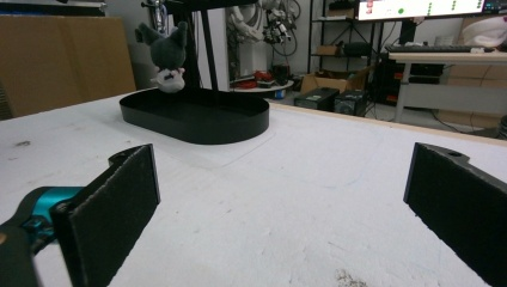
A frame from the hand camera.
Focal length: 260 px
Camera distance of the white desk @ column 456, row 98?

1521 millimeters

